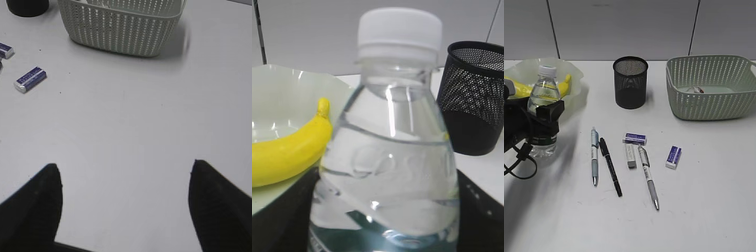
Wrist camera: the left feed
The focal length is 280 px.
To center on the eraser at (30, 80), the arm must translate left.
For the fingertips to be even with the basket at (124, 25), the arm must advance 36.2cm.
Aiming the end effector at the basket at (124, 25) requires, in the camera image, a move up.
